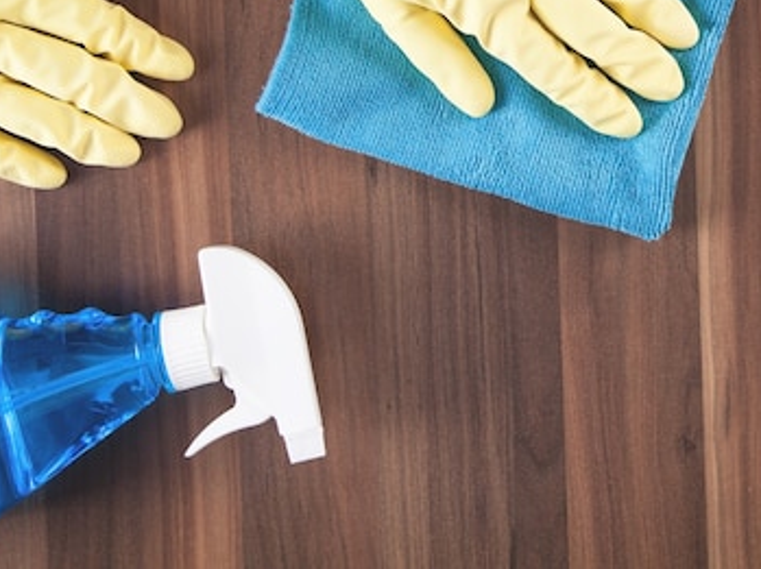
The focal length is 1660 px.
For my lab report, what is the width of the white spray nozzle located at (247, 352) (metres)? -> 0.063 metres
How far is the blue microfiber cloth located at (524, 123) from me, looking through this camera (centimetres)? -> 76.5 centimetres
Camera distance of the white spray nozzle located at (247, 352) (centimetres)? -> 74.7 centimetres
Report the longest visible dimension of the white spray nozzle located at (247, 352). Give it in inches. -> 4.1 inches
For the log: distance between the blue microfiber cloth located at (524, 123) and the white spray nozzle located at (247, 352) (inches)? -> 6.4 inches
